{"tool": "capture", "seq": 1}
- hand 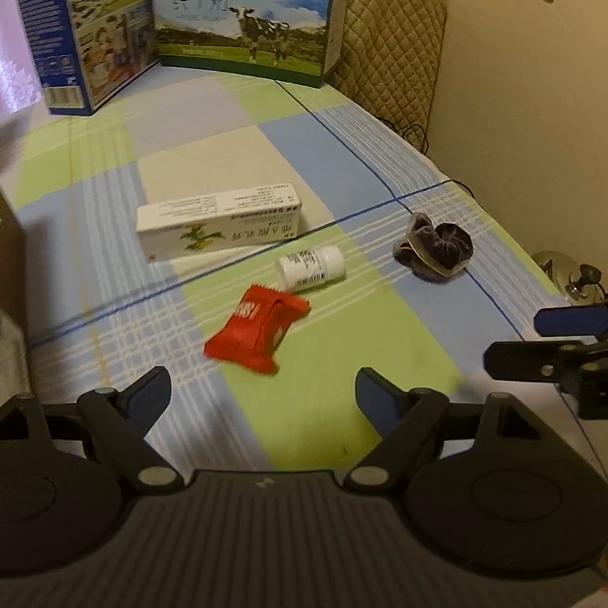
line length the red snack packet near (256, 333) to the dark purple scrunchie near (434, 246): 14.8cm
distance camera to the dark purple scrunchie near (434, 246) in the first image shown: 25.0cm
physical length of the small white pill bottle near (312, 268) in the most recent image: 5.0cm
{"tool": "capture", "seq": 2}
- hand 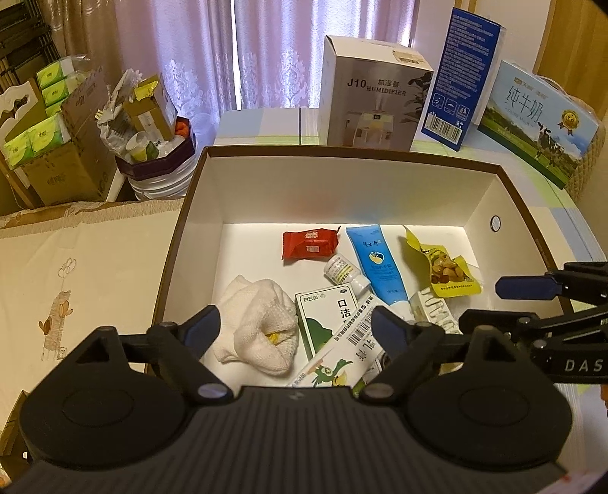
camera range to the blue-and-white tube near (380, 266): 30.7cm
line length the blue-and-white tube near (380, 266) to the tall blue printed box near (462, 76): 38.5cm
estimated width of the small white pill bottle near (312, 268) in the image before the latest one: 2.8cm
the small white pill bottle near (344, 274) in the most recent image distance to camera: 28.2cm
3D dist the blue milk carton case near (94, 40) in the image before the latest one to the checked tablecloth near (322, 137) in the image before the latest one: 32.7cm
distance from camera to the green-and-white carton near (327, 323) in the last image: 24.5cm
